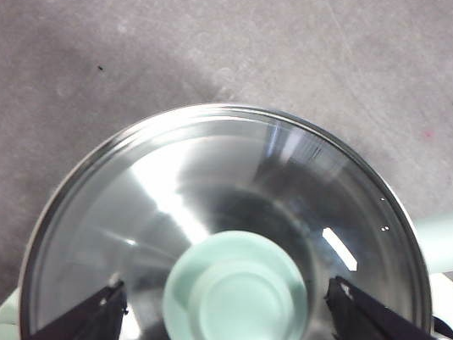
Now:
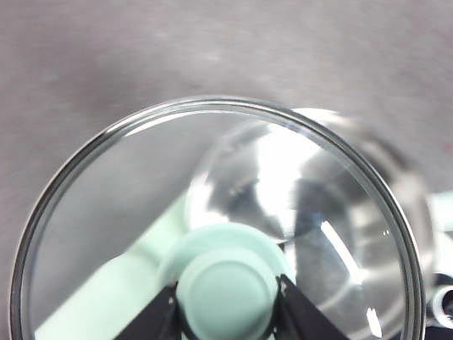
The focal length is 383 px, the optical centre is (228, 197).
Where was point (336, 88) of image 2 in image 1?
[286, 65]
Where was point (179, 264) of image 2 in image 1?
moved
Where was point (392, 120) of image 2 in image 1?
[357, 104]
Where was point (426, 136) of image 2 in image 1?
[399, 123]
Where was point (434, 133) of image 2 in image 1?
[409, 118]
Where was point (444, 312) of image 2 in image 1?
out of view
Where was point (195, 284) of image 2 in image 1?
moved
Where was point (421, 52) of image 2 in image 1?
[391, 13]
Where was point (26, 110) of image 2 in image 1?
out of view
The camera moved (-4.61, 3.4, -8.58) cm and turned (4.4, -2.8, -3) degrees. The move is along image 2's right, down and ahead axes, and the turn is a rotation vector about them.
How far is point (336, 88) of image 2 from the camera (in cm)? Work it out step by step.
Same point in image 1: (286, 65)
Lens distortion: small
Without the rotation = (286, 65) rotated by (-4.4, 2.8, 3) degrees = (310, 100)
Disparity in x = 310 - 336 = -26 px
Pixels from centre = 310 - 228 = 82 px
Depth = (focal length × move right - pixels from centre × move ahead) / disparity = (383 × (-4.61) - 82 × (-8.58)) / (-26) = (-1765.63 - (-703.56)) / (-26) = -1062.07 / (-26) = 40.8 cm
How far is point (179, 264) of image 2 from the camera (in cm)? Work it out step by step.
Same point in image 1: it moved, so can't triangulate
Depth ≈ 11.9 cm
